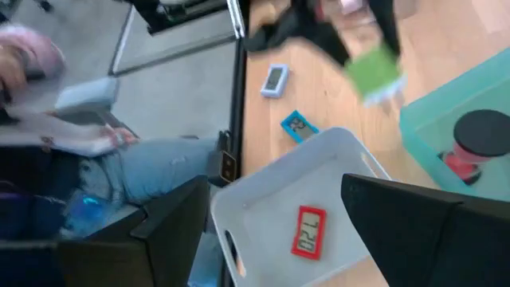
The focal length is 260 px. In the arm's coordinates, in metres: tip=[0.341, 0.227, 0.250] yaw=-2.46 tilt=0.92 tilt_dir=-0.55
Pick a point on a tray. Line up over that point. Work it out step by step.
Tray: at (256, 206)
Spot straight below the gripper: (345, 248)
Offset right in the picture ~ -0.118 m
Offset up in the picture ~ 0.064 m
Picture right, in the arm's axes = (cos(yaw), sin(yaw)) = (cos(-2.46), sin(-2.46)) = (-0.777, -0.630)
Picture up, in the arm's axes = (-sin(yaw), cos(yaw)) = (0.630, -0.777)
Move = offset right * picture right + offset up * picture up = -0.118 * (-0.777, -0.630) + 0.064 * (0.630, -0.777) = (0.132, 0.025) m
Goal = tip + move = (0.341, 0.227) + (0.132, 0.025) = (0.473, 0.252) m
Distance to move = sqrt(0.132**2 + 0.025**2) = 0.134 m
Lined up before moving (within 0.02 m)? 0.134 >= 0.02, so no
